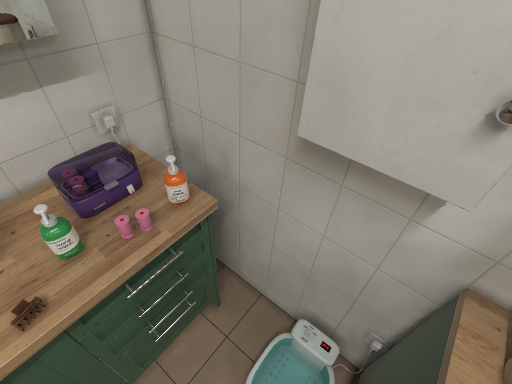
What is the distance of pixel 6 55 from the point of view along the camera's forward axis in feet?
2.330

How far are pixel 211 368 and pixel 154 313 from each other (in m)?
0.522

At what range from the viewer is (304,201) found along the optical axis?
37.21 inches

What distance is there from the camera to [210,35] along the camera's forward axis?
817 millimetres

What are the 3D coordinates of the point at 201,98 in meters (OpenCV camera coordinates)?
(-0.200, -0.343, 0.999)

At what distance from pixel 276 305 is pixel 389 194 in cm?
107.5

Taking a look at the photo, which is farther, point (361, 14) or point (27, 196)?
point (27, 196)

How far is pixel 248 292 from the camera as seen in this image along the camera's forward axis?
1.599 metres

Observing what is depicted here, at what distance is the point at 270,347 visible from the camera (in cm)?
124.1

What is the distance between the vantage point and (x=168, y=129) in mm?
1248

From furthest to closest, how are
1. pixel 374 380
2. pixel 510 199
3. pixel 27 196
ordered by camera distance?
pixel 374 380 > pixel 27 196 > pixel 510 199

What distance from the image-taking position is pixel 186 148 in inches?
49.52

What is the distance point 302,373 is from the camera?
1.274 metres

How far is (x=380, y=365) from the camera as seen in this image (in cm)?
109.0

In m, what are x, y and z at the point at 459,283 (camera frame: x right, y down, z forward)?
(0.547, 0.246, 0.732)

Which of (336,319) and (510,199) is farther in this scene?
(336,319)

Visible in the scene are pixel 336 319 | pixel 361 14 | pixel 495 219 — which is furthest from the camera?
pixel 336 319

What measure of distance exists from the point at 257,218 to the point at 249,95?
1.780 feet

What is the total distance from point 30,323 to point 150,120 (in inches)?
31.73

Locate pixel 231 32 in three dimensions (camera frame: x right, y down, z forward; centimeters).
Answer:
(-6.9, -44.7, 76.4)

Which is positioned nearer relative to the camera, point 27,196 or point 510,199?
point 510,199

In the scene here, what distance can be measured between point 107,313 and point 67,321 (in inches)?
6.74

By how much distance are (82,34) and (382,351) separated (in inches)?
61.43
